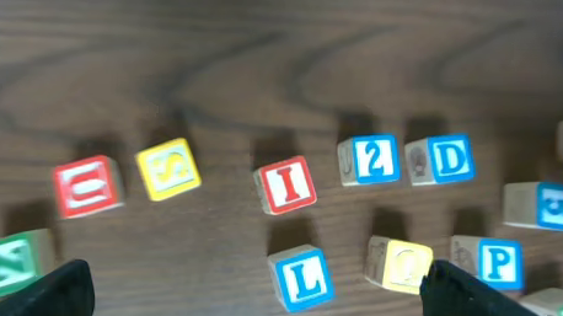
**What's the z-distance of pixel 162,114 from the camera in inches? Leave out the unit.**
10.4

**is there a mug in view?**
No, no mug.

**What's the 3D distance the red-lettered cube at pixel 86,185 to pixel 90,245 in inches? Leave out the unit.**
1.9

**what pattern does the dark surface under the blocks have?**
It has a wood grain pattern.

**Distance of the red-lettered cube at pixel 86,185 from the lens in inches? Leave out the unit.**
8.7

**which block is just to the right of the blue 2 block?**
The blue block with the letter D is right next to it.

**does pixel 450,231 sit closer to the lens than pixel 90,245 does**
No

